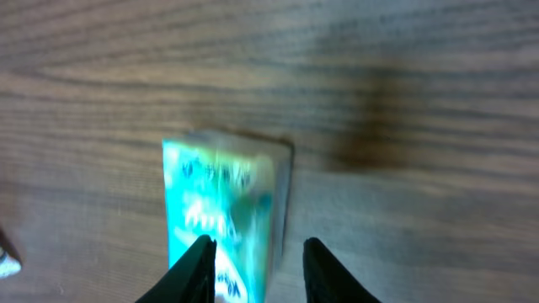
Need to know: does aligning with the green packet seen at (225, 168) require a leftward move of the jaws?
Yes.
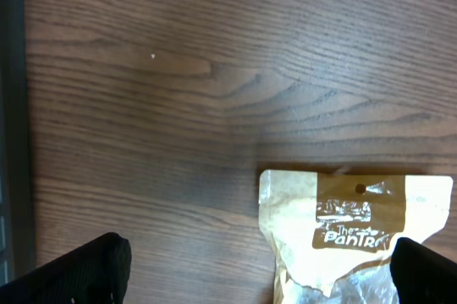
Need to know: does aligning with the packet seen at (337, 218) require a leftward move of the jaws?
No.
